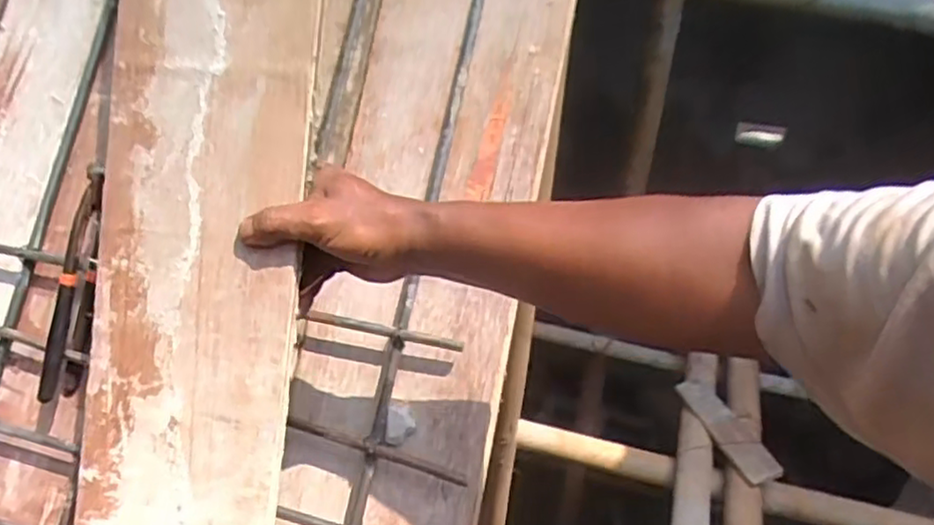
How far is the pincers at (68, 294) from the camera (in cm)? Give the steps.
Edge pixels: (100, 164), (42, 404)
Actual span ~ 22.8 cm
Span in pixels = sqrt((100 - 42)**2 + (404 - 164)**2) = 247 px
Focal length ~ 690 px
Depth = focal length * actual span / span in pixels = 690 * 22.8 / 247 = 63.7 cm
